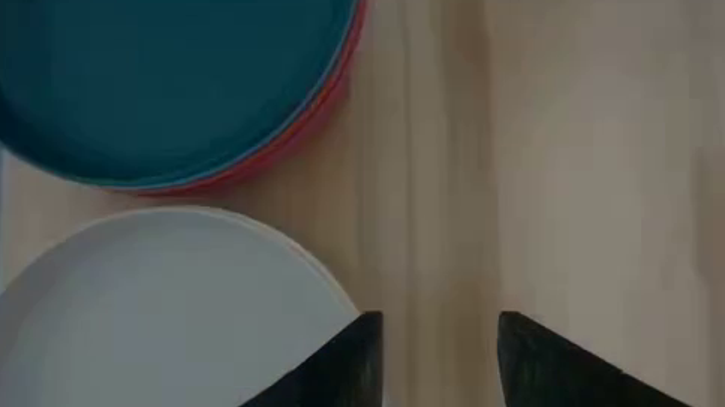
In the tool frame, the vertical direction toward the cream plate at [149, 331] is down.
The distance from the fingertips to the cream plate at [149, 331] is 184 mm.
